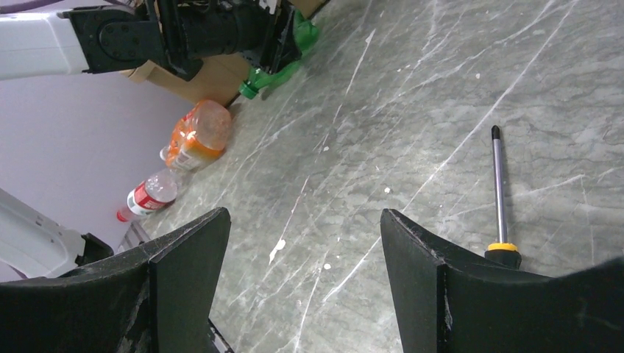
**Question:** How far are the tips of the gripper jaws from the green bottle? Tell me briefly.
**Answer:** The Euclidean distance from the gripper fingertips to the green bottle is 0.426 metres.

